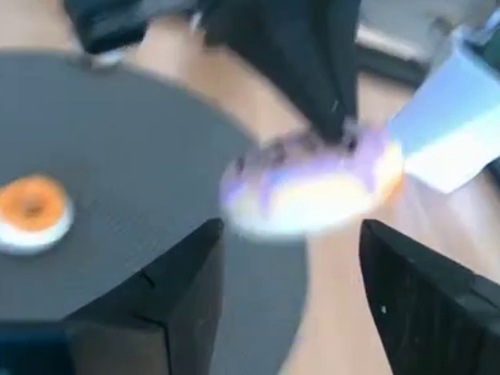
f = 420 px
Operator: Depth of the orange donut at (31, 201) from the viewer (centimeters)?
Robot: Approximately 25.7 centimeters.
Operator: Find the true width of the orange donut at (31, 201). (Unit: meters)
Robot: I'd estimate 0.041 meters.
